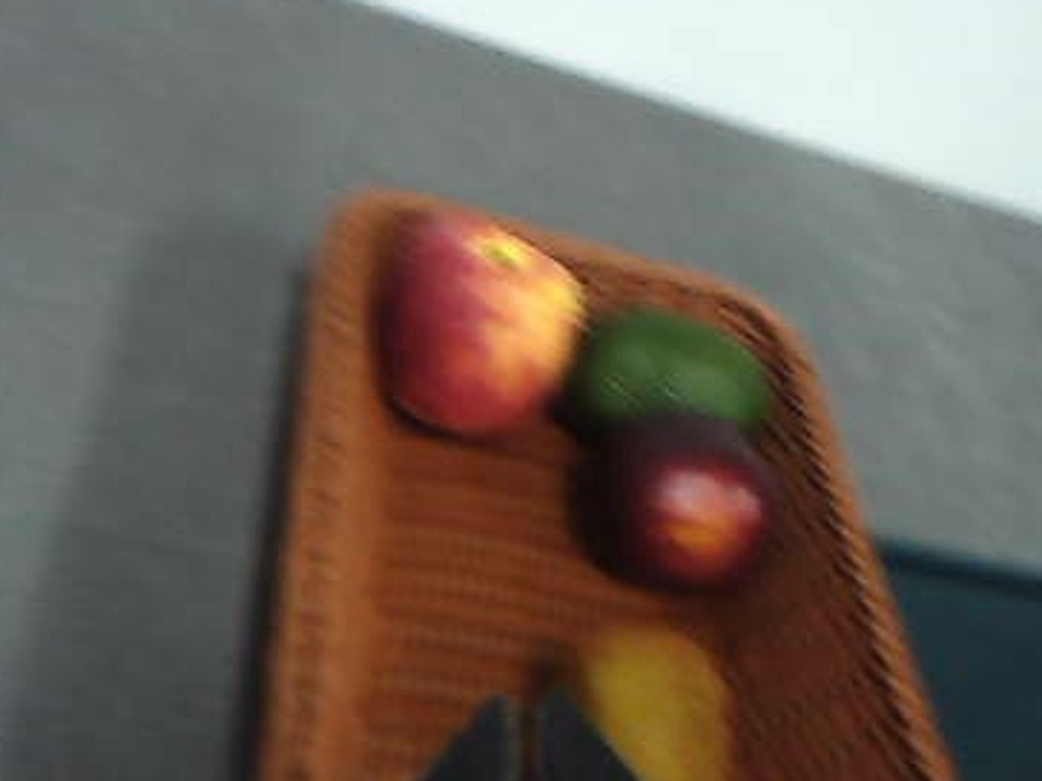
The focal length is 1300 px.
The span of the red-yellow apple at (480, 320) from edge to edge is 6.7 cm.
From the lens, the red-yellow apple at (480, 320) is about 43.6 cm away.
